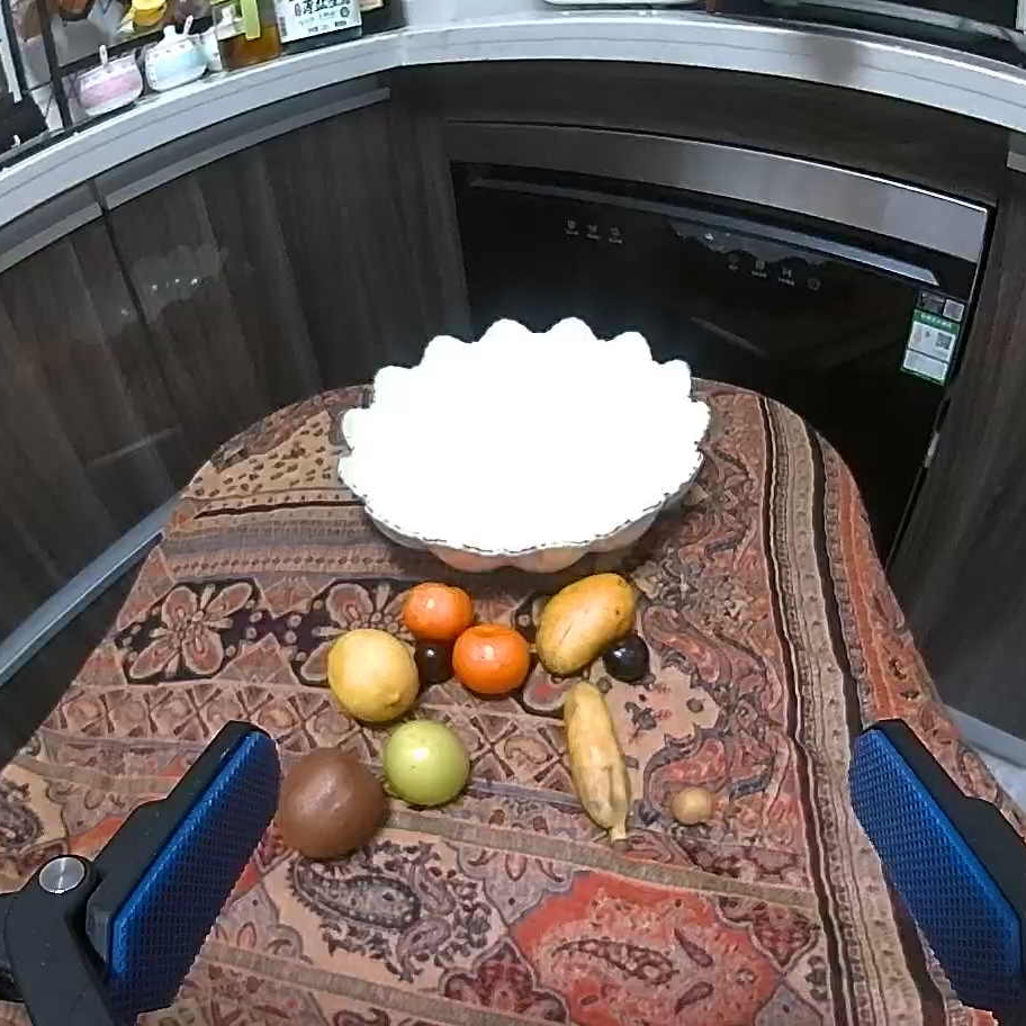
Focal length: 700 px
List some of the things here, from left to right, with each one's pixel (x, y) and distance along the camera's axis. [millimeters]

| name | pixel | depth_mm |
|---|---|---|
| brown round fruit | [331, 803] | 331 |
| green apple | [426, 764] | 355 |
| brown round fruit | [438, 612] | 435 |
| white scalloped bowl | [521, 448] | 594 |
| yellow banana | [599, 772] | 361 |
| brown round fruit | [693, 804] | 347 |

